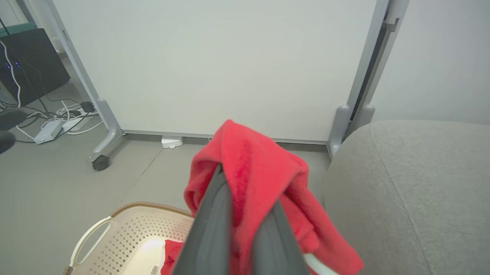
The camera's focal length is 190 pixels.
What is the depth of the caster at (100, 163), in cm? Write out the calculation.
Actual size ≈ 7.1 cm
Edge pixels: (94, 169), (108, 157)
Apparent size = √((108 − 94)² + (169 − 157)²) = 18 px
Depth = focal length × actual size ÷ apparent size = 190 × 7.1 ÷ 18 = 74.9 cm
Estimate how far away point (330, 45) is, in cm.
52.5
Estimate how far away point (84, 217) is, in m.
0.60
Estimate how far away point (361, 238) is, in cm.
27.3
